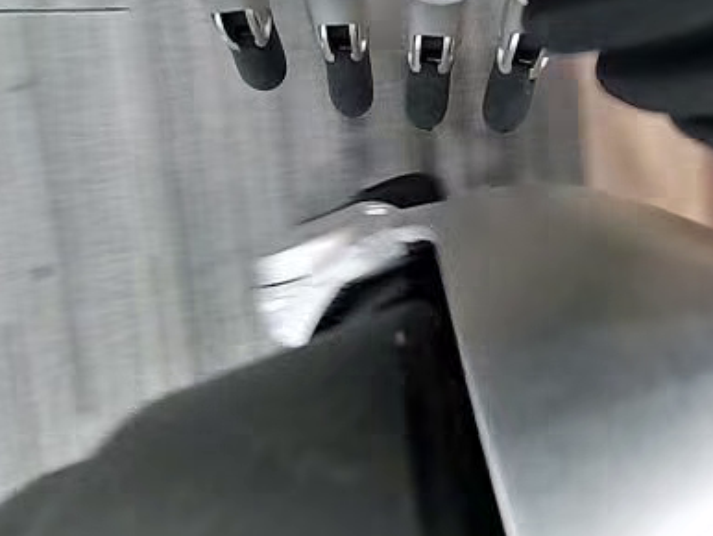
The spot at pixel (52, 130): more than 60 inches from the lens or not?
no
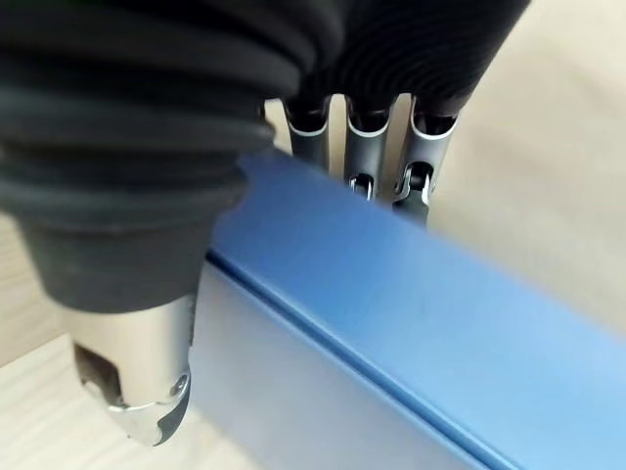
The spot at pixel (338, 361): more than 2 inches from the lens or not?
yes
